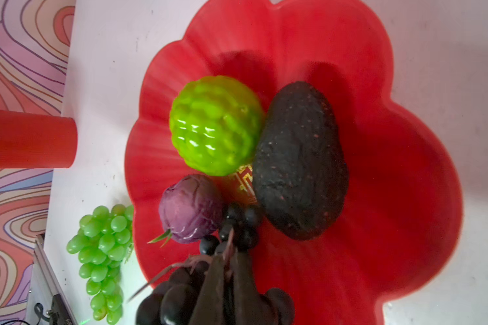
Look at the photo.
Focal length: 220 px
Q: Hey, how wide's the blackish avocado at (299, 166)?
A: Around 2.2 inches across.
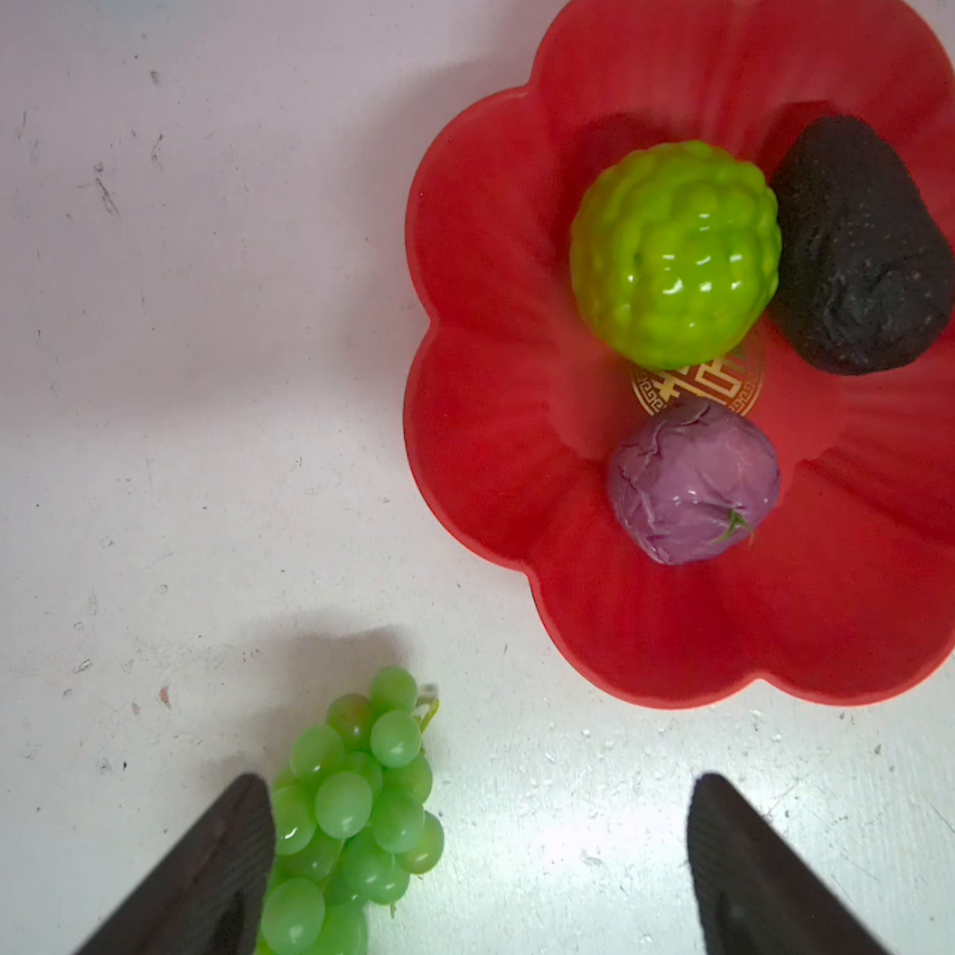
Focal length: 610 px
Q: Hey, how wide's the bumpy green ball at (675, 232)?
A: Around 2.8 inches across.
